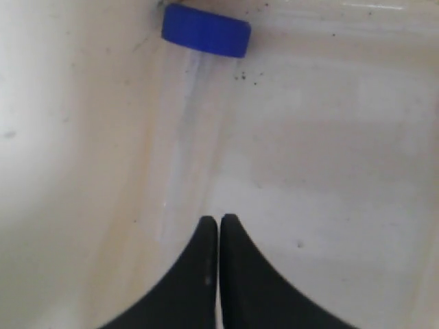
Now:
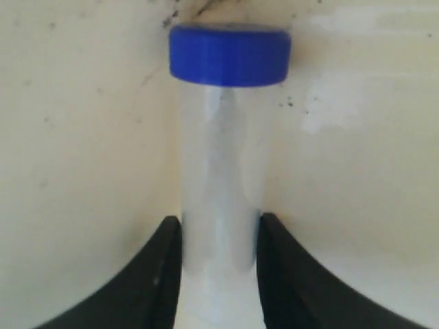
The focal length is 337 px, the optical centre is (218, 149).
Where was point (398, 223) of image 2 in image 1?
[327, 190]
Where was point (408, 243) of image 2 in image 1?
[334, 206]
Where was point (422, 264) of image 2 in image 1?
[344, 223]
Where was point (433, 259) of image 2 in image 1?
[351, 219]
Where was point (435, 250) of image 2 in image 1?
[353, 212]
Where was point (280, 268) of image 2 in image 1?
on the gripper
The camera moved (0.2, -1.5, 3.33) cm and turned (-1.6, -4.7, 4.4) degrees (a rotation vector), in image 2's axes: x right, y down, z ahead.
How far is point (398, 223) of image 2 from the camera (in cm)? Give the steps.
In image 1: (327, 190)
Lens distortion: small
With the camera's turn undone = (327, 190) rotated by (1.6, 4.7, -4.4) degrees = (361, 172)
Shift in y = 172 - 223 = -51 px
Pixels from centre = 172 - 149 = 23 px
Depth = (focal length * move down - pixels from centre * move ahead) / shift = (337 * (-1.5) - 23 * 3.33) / (-51) = (-505.5 - 76.59) / (-51) = -582.09 / (-51) = 11.4 cm
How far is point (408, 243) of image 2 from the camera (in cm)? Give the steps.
In image 1: (334, 206)
Lens distortion: small
With the camera's turn undone = (334, 206) rotated by (1.6, 4.7, -4.4) degrees = (369, 188)
Shift in y = 188 - 243 = -55 px
Pixels from centre = 188 - 149 = 39 px
Depth = (focal length * move down - pixels from centre * move ahead) / shift = (337 * (-1.5) - 39 * 3.33) / (-55) = (-505.5 - 129.87) / (-55) = -635.37 / (-55) = 11.6 cm
